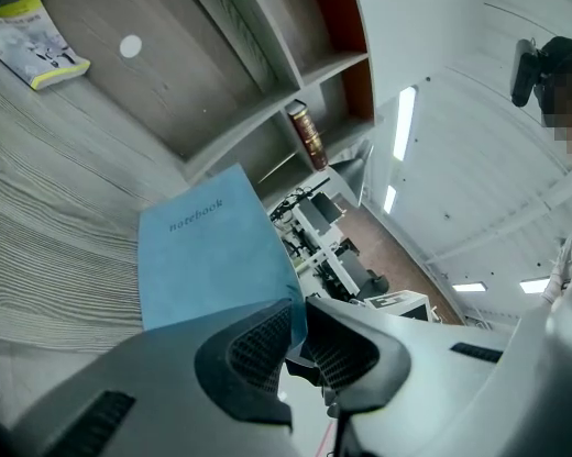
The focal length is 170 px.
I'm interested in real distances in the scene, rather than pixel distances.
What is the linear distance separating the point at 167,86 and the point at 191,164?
0.201m

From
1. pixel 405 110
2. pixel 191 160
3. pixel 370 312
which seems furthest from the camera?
pixel 405 110

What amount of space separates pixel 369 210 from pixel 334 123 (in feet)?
15.511

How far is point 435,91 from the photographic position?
3.560 feet

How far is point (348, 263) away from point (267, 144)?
2106mm

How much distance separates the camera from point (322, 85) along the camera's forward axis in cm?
41.1

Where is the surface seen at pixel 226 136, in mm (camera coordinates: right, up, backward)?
(-144, 213, -349)

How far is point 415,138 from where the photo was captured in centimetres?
188.0

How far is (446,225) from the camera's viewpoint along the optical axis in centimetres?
235.9

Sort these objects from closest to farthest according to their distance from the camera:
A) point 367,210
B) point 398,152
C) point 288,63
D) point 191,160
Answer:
point 288,63 → point 191,160 → point 398,152 → point 367,210

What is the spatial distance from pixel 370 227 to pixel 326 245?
2820mm

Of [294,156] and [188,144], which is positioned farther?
[294,156]

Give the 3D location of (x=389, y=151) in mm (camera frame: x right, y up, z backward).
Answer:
(1936, 1441, -2566)

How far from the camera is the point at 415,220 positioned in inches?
127.96

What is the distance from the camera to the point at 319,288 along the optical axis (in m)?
2.940

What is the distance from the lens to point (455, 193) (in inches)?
69.49

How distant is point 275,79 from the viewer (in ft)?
1.112

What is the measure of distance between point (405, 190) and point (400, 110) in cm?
209.1

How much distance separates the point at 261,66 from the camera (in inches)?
11.89

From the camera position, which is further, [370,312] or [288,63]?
[288,63]

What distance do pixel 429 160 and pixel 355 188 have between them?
267.8 cm

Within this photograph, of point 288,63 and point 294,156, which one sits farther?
point 294,156

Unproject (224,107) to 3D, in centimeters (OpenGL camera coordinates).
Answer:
(-16.8, 31.7, -36.5)
